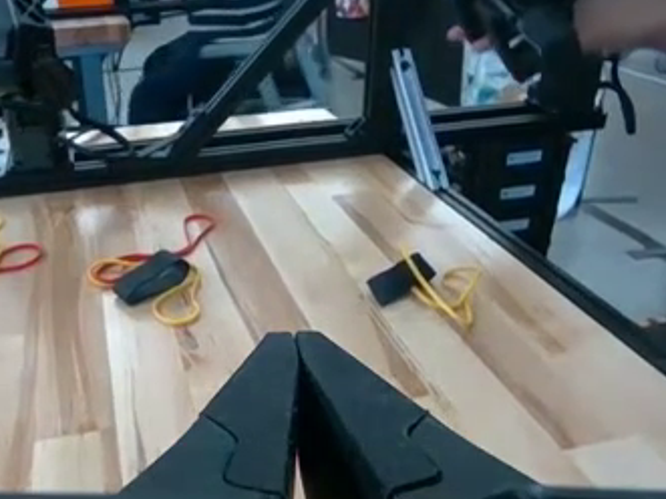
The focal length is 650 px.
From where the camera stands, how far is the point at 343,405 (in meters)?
0.078

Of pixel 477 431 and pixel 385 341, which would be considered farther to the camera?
pixel 385 341

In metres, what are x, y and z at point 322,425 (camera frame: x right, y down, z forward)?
(-0.001, 0.022, 0.081)

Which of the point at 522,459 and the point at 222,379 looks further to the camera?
the point at 222,379

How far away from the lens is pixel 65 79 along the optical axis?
23.21 inches

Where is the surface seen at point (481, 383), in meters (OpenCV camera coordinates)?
(0.085, 0.078, 0.394)

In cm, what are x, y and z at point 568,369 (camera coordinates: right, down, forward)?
(13.8, 7.1, 41.0)

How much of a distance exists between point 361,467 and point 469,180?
0.720 metres

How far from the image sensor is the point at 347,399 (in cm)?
7.9

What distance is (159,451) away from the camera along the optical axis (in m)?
0.328

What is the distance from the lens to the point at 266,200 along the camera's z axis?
23.91 inches

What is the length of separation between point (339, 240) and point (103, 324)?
0.207 metres

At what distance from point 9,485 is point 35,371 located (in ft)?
0.293

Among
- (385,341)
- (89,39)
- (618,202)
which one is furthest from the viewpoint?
(618,202)

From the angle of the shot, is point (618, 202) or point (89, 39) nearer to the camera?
point (89, 39)

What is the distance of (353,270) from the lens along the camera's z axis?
0.500 m

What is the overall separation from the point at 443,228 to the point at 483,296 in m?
0.106

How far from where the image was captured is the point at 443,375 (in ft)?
1.303

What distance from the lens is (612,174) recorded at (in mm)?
2915

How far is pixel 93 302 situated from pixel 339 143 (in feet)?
1.147

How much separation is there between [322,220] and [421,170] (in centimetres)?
13.5

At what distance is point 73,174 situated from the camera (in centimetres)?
61.3

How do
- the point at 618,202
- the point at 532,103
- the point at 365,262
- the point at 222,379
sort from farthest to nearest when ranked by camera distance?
the point at 618,202 > the point at 532,103 > the point at 365,262 > the point at 222,379
